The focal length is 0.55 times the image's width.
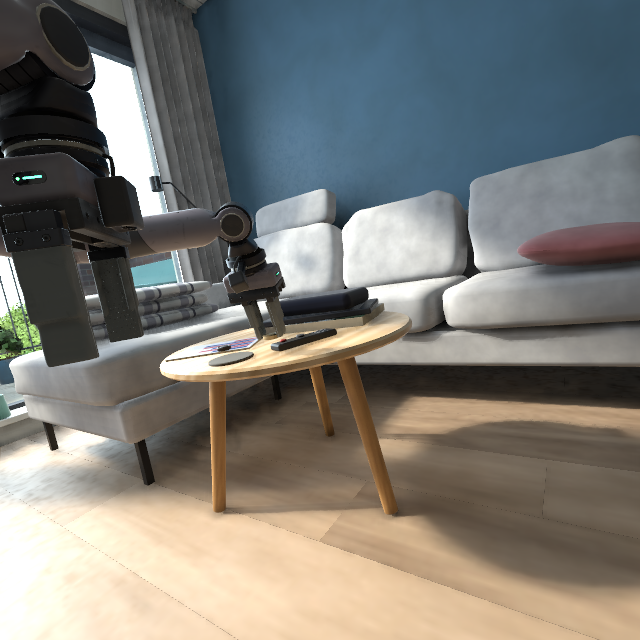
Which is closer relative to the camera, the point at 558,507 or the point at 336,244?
the point at 558,507

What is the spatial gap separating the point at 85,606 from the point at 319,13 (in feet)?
9.38

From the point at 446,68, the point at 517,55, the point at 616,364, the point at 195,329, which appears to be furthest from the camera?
the point at 446,68

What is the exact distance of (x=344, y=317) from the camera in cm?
90.4

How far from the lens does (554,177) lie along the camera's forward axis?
1.44 meters

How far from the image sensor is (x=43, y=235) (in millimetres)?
218

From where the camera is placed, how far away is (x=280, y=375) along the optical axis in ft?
7.01

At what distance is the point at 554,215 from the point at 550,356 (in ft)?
2.12

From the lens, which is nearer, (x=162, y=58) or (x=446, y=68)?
(x=446, y=68)

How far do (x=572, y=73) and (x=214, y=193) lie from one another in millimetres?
2219

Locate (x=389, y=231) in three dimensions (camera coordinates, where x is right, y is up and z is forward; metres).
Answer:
(0.351, 0.447, 1.832)

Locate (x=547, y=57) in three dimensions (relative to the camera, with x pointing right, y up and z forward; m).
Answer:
(1.030, 1.188, 1.640)

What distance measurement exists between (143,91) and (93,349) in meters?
2.77

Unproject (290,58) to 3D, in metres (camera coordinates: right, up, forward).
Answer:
(-0.191, 1.697, 2.352)

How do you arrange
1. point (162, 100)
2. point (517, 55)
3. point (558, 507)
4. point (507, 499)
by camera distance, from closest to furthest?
point (558, 507)
point (507, 499)
point (517, 55)
point (162, 100)

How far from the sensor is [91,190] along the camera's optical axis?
257 mm

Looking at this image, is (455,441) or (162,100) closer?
(455,441)

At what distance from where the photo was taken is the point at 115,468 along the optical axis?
1.27 meters

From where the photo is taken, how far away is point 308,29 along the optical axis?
2.24 meters

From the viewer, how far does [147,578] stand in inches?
29.15

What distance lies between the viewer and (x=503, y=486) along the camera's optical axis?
0.83m

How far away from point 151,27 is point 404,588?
325.5 centimetres

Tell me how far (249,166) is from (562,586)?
9.220 feet
